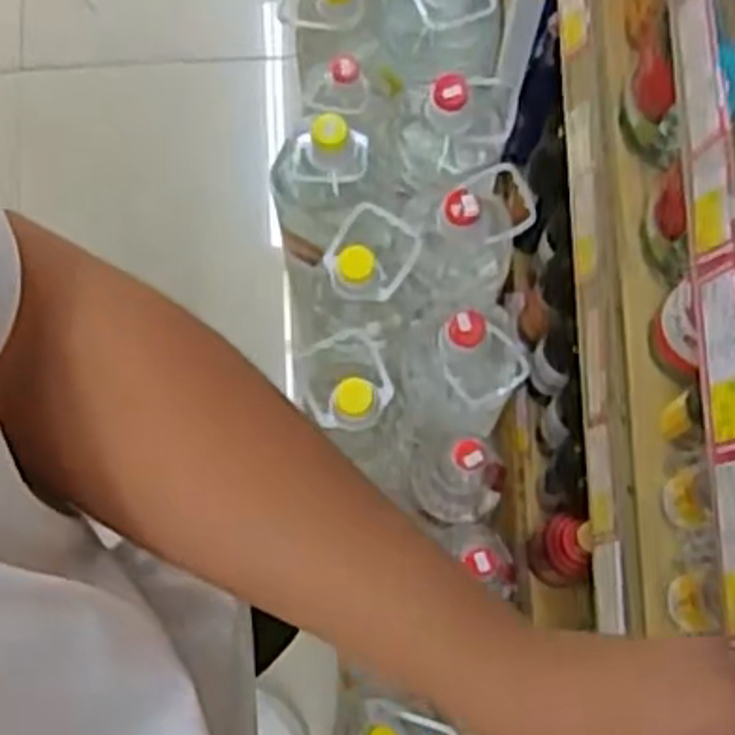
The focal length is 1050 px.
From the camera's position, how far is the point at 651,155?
86.4 cm

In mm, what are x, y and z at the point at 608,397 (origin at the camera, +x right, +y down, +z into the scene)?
(188, 25, 825)

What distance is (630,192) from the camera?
34.32 inches

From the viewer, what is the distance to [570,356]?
1258 mm

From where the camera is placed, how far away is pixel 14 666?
302mm

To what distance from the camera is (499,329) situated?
4.073ft

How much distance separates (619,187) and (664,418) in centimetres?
21.3

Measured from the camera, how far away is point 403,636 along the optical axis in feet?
1.323

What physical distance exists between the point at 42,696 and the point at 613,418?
0.584 m

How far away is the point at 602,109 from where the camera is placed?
0.897m

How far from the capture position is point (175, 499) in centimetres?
40.0

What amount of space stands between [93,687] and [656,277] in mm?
612

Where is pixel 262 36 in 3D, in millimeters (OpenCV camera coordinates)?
(-168, -519, 1690)

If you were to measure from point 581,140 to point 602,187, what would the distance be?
0.054 m

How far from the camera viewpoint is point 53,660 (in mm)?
321

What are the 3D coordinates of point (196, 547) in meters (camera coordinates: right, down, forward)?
(-0.067, 0.071, 0.405)

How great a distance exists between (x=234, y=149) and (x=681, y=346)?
107.0 centimetres
